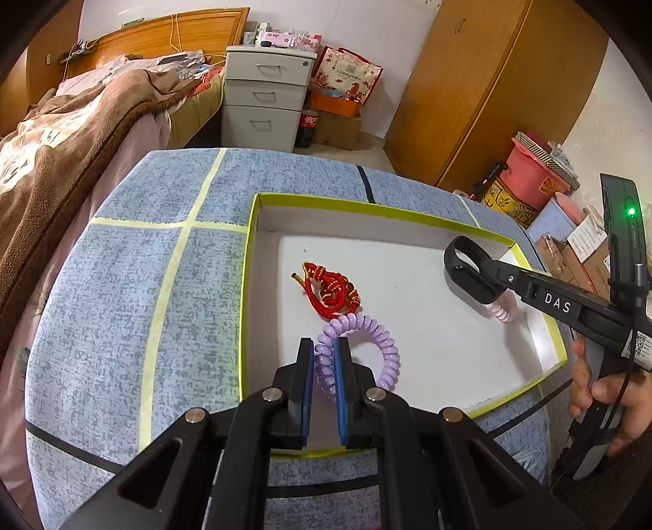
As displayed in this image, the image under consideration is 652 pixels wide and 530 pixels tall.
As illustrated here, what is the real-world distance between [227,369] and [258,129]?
1.234m

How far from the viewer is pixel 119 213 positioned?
152 millimetres

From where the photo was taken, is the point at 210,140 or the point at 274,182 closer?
the point at 274,182

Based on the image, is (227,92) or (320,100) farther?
(320,100)

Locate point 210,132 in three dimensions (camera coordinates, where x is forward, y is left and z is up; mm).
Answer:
(1043, 579, 770)

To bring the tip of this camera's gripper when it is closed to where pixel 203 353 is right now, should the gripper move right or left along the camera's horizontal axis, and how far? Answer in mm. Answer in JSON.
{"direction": "left", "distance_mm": 63}

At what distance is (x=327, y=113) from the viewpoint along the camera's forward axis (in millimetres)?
1179

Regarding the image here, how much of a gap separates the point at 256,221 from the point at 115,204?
0.460 ft

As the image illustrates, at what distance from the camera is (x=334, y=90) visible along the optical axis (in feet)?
3.655

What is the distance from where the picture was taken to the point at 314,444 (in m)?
0.107

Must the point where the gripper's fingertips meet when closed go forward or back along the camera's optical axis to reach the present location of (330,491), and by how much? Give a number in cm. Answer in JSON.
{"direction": "back", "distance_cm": 3.8}

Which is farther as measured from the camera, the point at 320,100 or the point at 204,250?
the point at 320,100

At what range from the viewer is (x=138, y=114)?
14.27 inches

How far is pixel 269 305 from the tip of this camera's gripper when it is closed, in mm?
40

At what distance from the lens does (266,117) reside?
3.242ft

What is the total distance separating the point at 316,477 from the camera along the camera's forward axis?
3.80 inches

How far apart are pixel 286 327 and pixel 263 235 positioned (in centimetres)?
7.2

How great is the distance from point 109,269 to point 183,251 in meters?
0.059

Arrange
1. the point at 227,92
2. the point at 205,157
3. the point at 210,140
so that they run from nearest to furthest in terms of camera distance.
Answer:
the point at 205,157, the point at 227,92, the point at 210,140

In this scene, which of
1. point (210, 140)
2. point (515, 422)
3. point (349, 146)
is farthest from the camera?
point (349, 146)

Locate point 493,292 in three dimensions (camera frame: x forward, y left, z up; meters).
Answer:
(0.170, -0.140, -0.009)

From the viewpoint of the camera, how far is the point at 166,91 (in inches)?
23.98

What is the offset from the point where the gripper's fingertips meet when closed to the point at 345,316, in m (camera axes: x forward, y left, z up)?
(0.012, -0.014, 0.014)

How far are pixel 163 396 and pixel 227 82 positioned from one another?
121.4cm

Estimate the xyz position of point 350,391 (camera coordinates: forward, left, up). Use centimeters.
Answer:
(7.6, -0.9, -3.6)

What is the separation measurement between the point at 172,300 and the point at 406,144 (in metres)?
1.450

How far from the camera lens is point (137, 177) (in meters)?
0.180
